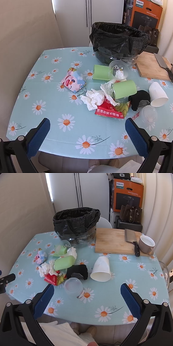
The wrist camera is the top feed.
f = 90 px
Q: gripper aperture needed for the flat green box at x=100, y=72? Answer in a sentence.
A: The physical width of the flat green box at x=100, y=72 comes out to 6.6 centimeters.
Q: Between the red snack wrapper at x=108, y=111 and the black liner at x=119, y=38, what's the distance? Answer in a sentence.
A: A straight line from the red snack wrapper at x=108, y=111 to the black liner at x=119, y=38 would be 25.3 centimeters long.
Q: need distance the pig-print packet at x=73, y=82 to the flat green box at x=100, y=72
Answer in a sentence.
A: As the crow flies, the pig-print packet at x=73, y=82 to the flat green box at x=100, y=72 is 12.5 centimeters.
